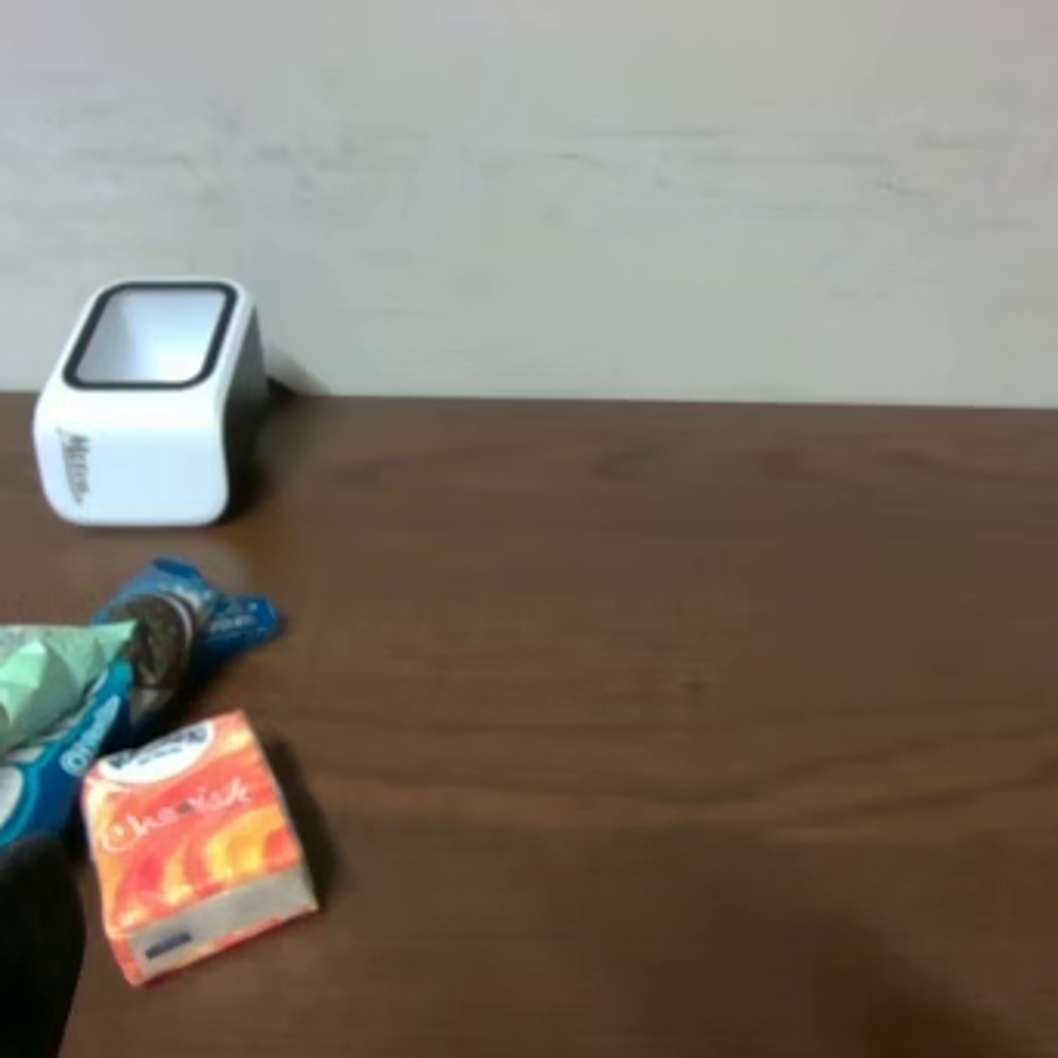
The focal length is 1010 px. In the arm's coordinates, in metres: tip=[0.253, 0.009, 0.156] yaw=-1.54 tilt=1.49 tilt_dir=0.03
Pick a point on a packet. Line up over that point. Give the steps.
Packet: pixel (202, 880)
Where the gripper would land: below the image
Offset right in the image ~ -0.099 m
Offset up in the image ~ 0.121 m
Image right, in the arm's axes = (cos(yaw), sin(yaw)) = (cos(-1.54), sin(-1.54)) = (0.031, -1.000)
Image up, in the arm's axes = (-sin(yaw), cos(yaw)) = (1.000, 0.031)
Move = offset right * image right + offset up * image up = -0.099 * (0.031, -1.000) + 0.121 * (1.000, 0.031) = (0.118, 0.103) m
New position = tip + move = (0.253, 0.009) + (0.118, 0.103) = (0.371, 0.112) m
Distance to move = sqrt(0.118**2 + 0.103**2) = 0.157 m
Lined up already (within 0.02 m)? 0.157 >= 0.02, so no
